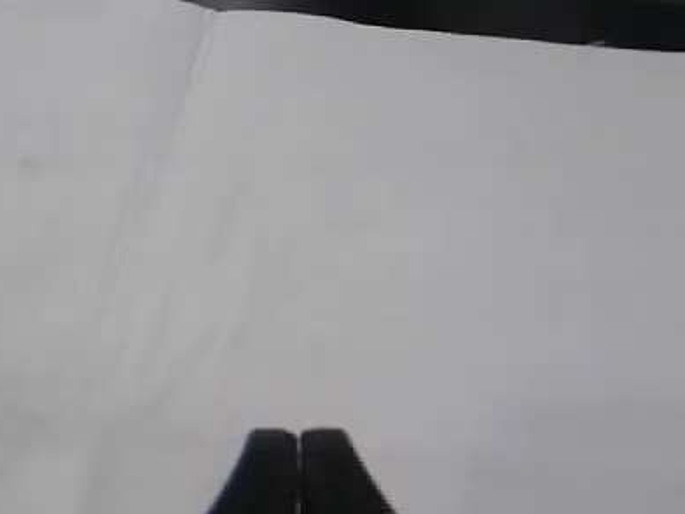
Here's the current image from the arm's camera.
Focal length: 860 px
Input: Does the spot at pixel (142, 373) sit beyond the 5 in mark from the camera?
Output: Yes.
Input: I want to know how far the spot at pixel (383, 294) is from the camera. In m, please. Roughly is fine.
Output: About 0.35 m.
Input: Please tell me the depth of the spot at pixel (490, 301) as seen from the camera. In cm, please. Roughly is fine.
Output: Somewhere near 36 cm.
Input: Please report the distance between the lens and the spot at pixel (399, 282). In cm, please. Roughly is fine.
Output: Somewhere near 36 cm.
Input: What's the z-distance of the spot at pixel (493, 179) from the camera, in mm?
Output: Roughly 416 mm.
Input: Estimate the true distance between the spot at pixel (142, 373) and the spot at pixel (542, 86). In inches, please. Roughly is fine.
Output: Just about 11 in.
